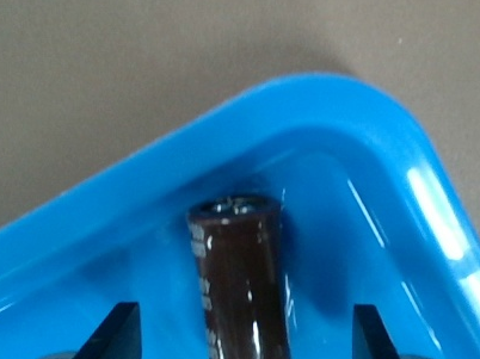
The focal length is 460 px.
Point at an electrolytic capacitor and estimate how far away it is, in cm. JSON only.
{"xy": [242, 313], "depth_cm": 13.3}
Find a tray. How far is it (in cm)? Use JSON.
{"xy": [426, 180], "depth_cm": 12.4}
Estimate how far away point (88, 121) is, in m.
0.16
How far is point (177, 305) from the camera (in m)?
0.17
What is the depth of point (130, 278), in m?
0.16
